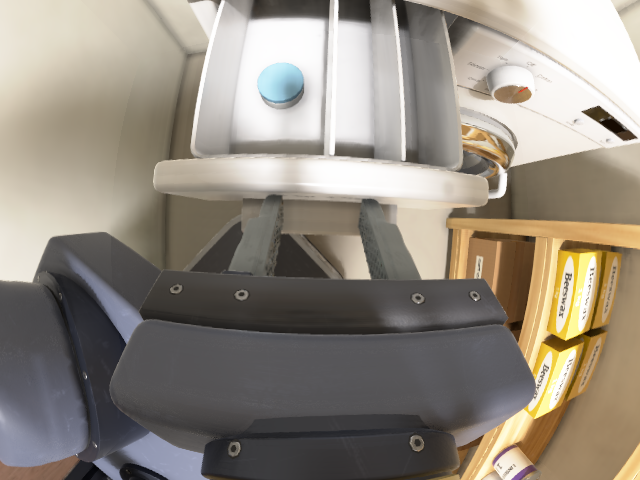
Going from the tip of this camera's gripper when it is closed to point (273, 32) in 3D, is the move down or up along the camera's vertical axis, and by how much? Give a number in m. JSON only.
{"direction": "up", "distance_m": 0.190}

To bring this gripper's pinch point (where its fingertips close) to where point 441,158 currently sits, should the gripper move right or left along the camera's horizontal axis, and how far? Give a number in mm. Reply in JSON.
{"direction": "right", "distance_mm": 89}

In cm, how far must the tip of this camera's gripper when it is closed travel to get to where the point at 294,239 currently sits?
55.8

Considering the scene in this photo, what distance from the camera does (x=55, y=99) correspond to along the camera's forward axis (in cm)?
31.6

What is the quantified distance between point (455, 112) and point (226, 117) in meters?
0.176

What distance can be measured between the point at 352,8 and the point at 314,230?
0.244m

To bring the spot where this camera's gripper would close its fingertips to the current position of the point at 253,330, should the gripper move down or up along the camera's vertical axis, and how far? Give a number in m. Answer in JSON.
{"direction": "down", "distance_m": 0.041}

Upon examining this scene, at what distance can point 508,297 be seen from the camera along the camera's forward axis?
72.0 centimetres

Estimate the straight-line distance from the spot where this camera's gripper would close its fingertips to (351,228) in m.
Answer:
0.045

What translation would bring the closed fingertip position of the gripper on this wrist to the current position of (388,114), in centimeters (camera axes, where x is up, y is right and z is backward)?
(7.3, 4.9, -1.2)

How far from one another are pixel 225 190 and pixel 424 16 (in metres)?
0.232

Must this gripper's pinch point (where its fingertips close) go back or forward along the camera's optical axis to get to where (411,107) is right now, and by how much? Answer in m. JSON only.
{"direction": "forward", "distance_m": 0.057}

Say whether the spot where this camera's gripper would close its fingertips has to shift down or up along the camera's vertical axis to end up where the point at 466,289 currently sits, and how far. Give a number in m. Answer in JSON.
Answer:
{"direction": "down", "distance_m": 0.034}

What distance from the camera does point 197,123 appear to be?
14.3 centimetres

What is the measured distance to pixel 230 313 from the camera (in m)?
0.065

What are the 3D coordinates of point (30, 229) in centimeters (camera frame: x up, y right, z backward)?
(2.2, -59.5, -31.2)

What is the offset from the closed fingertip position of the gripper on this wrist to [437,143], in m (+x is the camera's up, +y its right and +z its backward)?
(0.056, 0.089, -0.019)

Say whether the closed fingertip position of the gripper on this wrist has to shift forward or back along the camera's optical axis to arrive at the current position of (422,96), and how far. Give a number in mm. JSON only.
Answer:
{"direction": "forward", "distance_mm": 38}

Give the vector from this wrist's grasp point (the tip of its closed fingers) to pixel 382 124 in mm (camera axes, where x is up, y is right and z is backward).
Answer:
(73, 48, -30)

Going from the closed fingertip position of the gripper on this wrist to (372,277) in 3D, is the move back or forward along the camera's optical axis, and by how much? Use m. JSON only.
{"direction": "back", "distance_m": 0.038}
